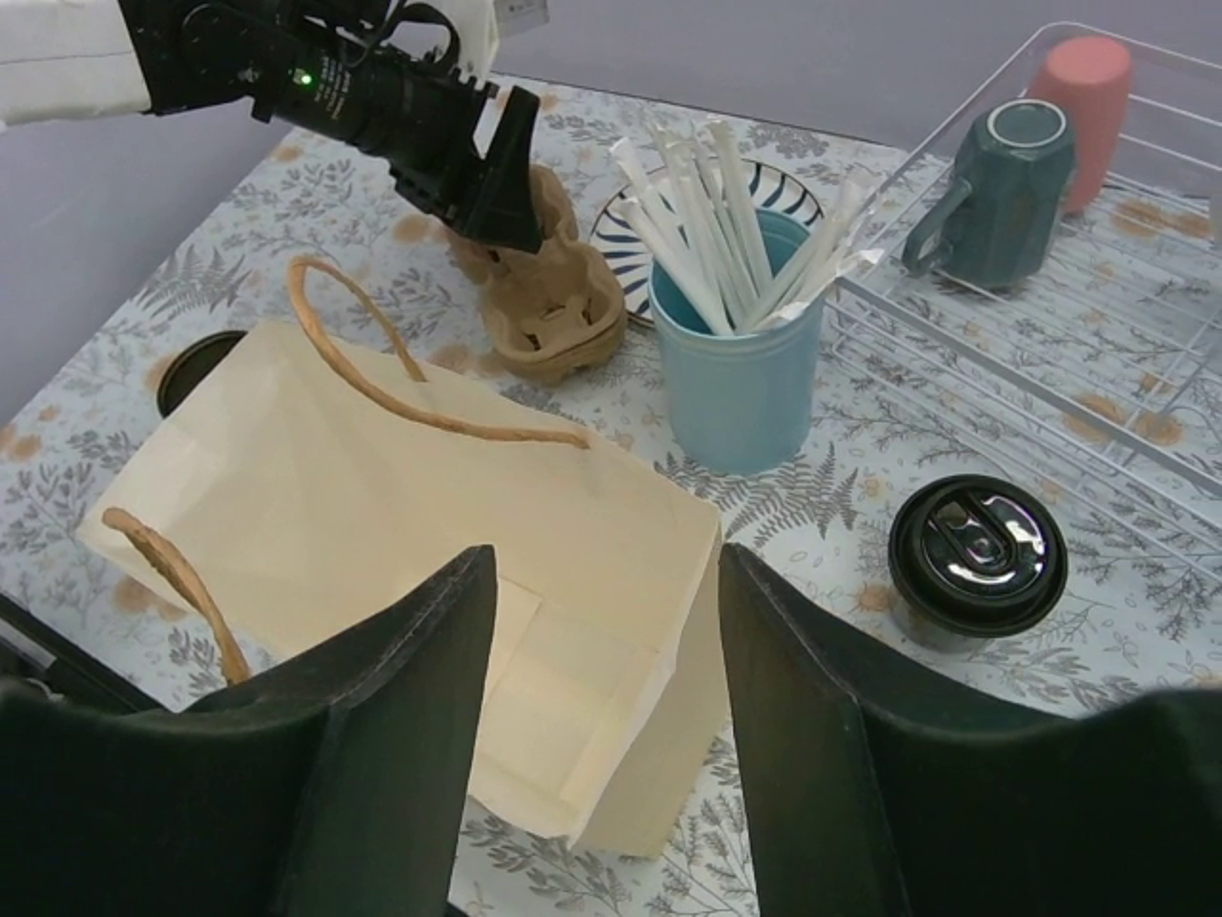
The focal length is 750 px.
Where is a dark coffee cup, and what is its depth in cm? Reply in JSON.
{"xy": [990, 228], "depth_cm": 52.8}
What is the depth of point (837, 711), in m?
0.071
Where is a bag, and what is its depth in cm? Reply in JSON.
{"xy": [312, 482], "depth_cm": 36.2}
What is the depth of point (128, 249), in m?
0.774
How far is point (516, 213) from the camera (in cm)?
51.4
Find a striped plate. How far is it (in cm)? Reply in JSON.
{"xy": [774, 190], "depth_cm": 66.9}
